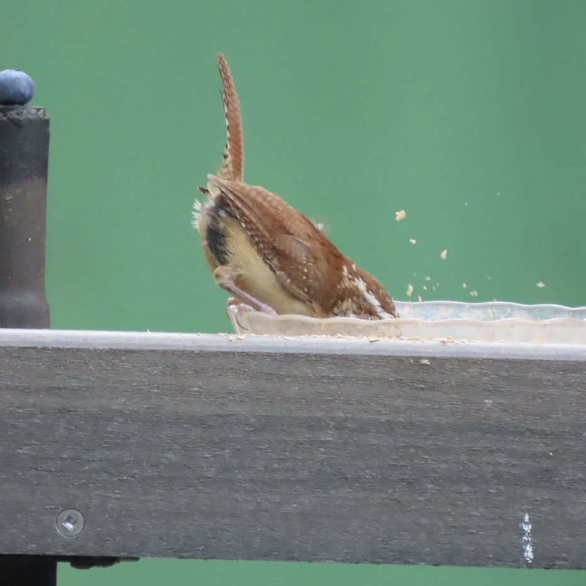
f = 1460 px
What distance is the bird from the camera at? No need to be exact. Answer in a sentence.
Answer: Along the camera's viewing axis, the bird is 51 cm out.
